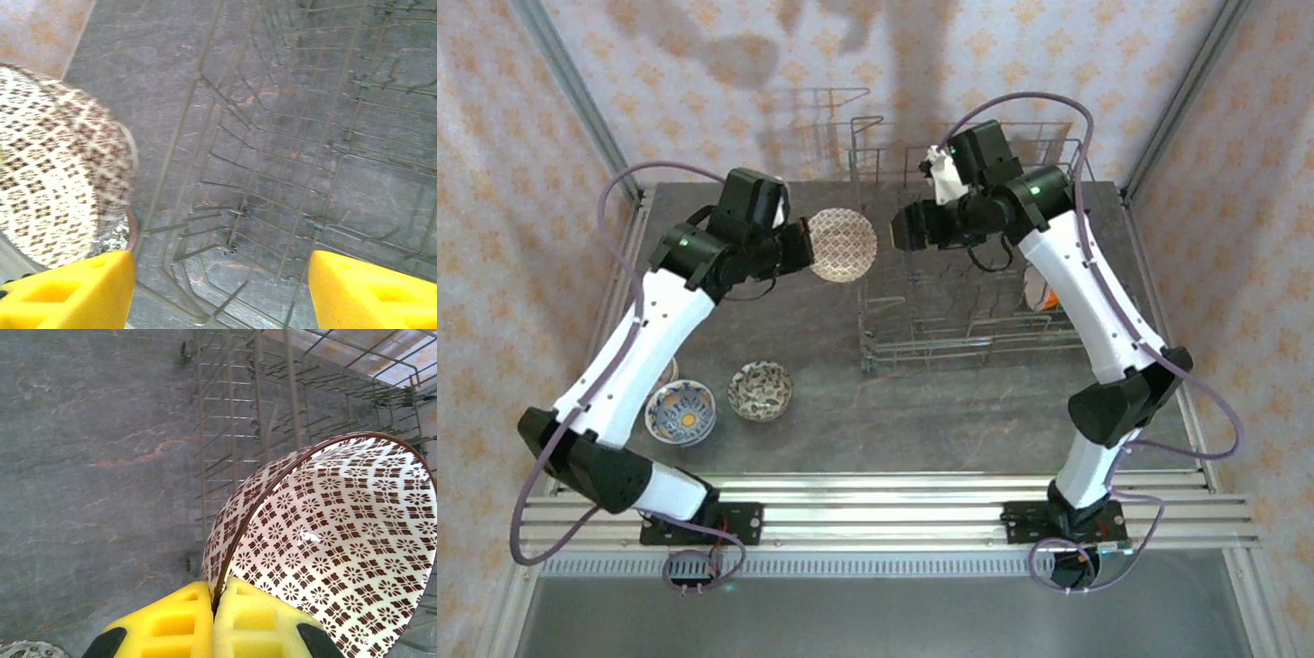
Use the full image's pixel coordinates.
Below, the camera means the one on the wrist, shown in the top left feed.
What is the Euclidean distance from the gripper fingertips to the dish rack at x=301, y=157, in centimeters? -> 31.9 centimetres
